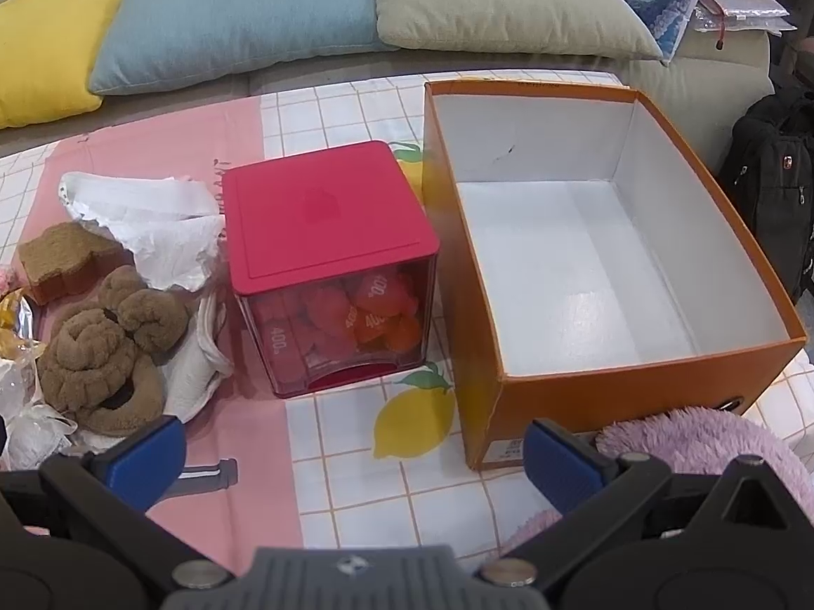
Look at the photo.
The span of the red box located at (331, 238) from edge to edge is 11.6 cm.
Along the camera's viewing axis, the red box located at (331, 238) is 30.1 cm out.
Taking depth into account, the orange box located at (604, 282) and the red box located at (331, 238) are 25.8 cm apart.
Measured end to end, the red box located at (331, 238) is approximately 16.3 cm.
